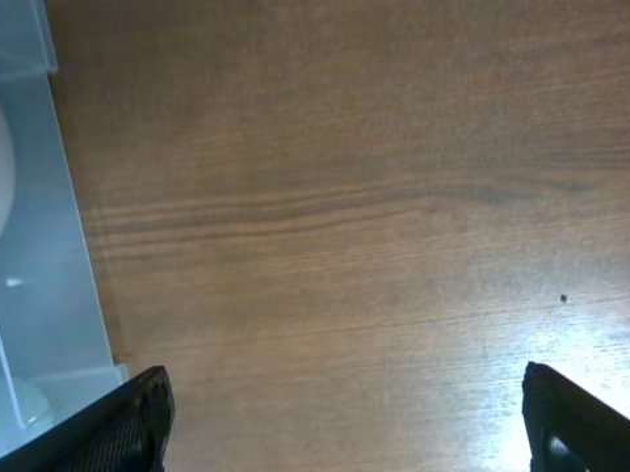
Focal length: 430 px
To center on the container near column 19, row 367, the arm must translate left.
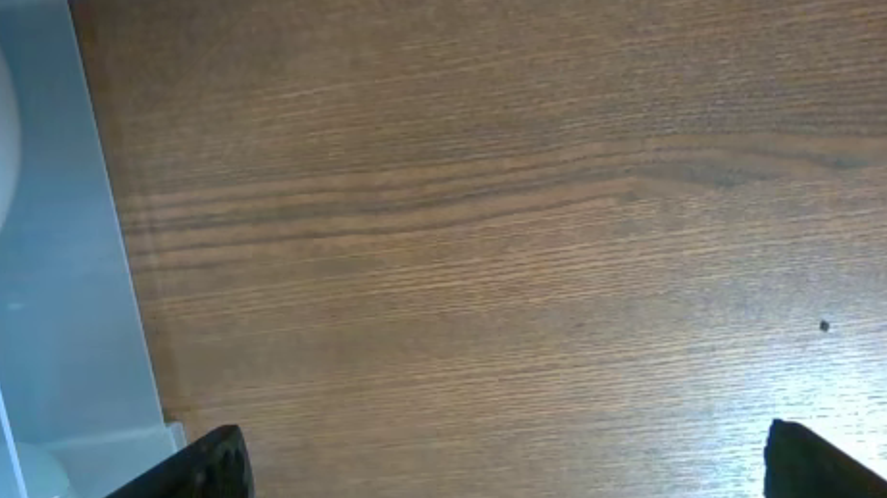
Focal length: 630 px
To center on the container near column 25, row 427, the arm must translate left.
